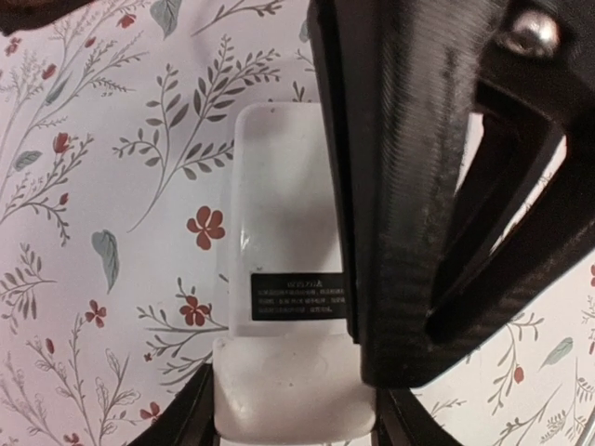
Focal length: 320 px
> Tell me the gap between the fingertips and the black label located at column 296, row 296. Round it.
0.03 m.
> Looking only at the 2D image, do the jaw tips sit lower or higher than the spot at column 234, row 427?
Higher.
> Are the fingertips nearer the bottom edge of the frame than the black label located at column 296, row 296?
Yes.
